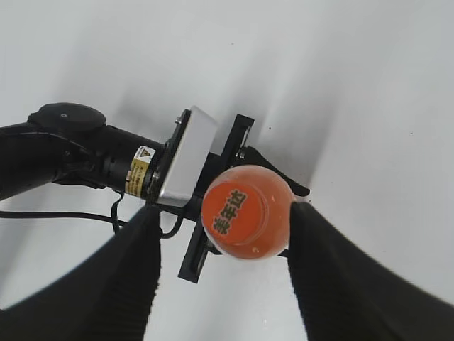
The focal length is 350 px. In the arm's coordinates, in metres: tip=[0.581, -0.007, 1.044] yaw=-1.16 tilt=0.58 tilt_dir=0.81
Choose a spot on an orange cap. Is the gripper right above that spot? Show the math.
Orange cap: pixel (234, 205)
Where the gripper would land: (246, 223)
Offset right in the picture ~ -0.005 m
Offset up in the picture ~ 0.008 m
Picture right, in the arm's axes = (cos(yaw), sin(yaw)) = (cos(-1.16), sin(-1.16)) = (0.399, -0.917)
Picture up, in the arm's axes = (-sin(yaw), cos(yaw)) = (0.917, 0.399)
Move = offset right * picture right + offset up * picture up = -0.005 * (0.399, -0.917) + 0.008 * (0.917, 0.399) = (0.005, 0.008) m
New position = tip + move = (0.581, -0.007) + (0.005, 0.008) = (0.586, 0.001) m
Distance to move = sqrt(0.005**2 + 0.008**2) = 0.009 m
Lined up (within 0.02 m)? 0.009 < 0.02, so yes
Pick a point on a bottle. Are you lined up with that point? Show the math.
Bottle: pixel (248, 200)
Where the gripper would land: (246, 223)
Offset right in the picture ~ 0.001 m
Offset up in the picture ~ 0.010 m
Picture right, in the arm's axes = (cos(yaw), sin(yaw)) = (cos(-1.16), sin(-1.16)) = (0.399, -0.917)
Picture up, in the arm's axes = (-sin(yaw), cos(yaw)) = (0.917, 0.399)
Move = offset right * picture right + offset up * picture up = 0.001 * (0.399, -0.917) + 0.010 * (0.917, 0.399) = (0.010, 0.003) m
New position = tip + move = (0.581, -0.007) + (0.010, 0.003) = (0.591, -0.004) m
Distance to move = sqrt(0.010**2 + 0.003**2) = 0.010 m
Lined up (within 0.02 m)? 0.010 < 0.02, so yes
